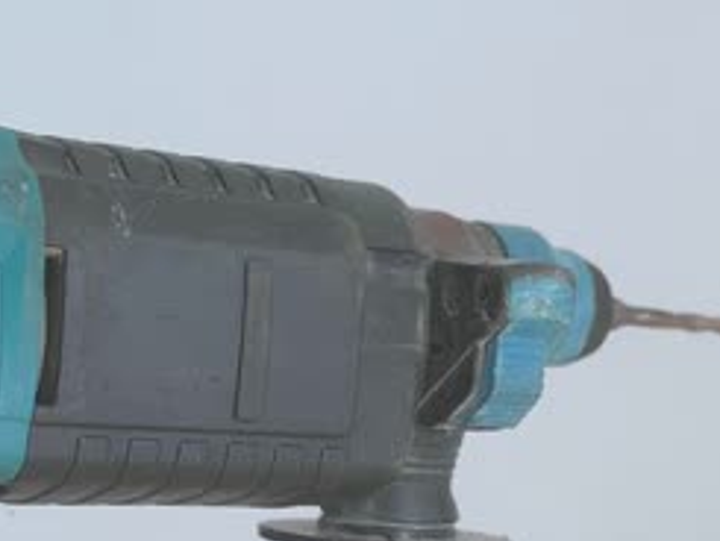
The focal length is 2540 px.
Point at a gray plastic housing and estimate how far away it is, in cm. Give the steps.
Location: (236, 336)
Edges: (54, 307), (477, 383)
Apparent size = sqrt((477 - 54)^2 + (383 - 307)^2) = 430 px
Actual size: about 11.8 cm
Depth = focal length * actual size / apparent size = 2540 * 11.8 / 430 = 69.7 cm
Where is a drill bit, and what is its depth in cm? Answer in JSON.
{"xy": [715, 324], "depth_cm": 88.9}
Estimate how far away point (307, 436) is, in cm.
70.9
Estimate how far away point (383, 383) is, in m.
0.721
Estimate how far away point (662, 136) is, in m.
0.934
